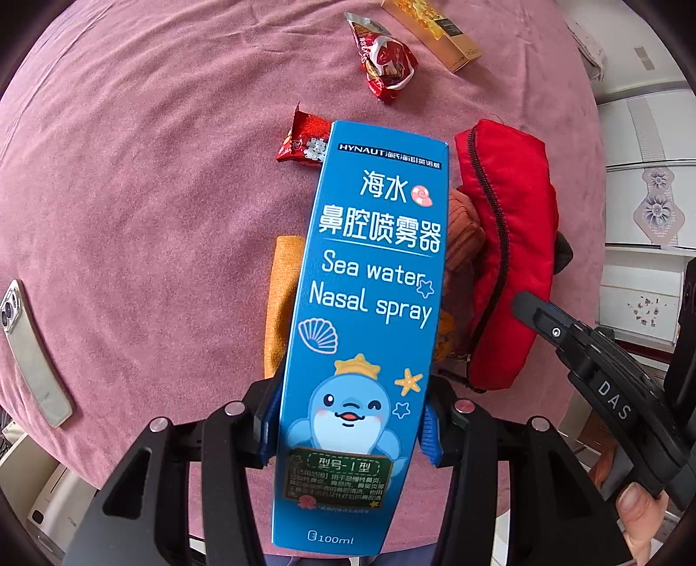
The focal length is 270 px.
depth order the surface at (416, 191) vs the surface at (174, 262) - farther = The surface at (174, 262)
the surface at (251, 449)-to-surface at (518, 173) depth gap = 0.06 m
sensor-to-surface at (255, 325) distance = 0.18 m
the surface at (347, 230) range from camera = 0.08 m
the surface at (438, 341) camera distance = 0.18 m
